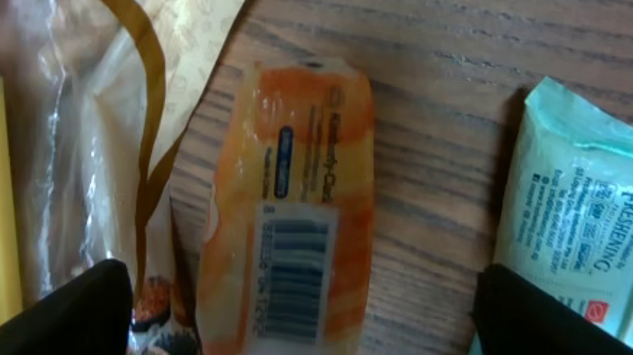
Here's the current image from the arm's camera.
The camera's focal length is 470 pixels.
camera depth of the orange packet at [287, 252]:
9 cm
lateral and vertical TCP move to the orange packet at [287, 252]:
0 cm to the left, then 1 cm up
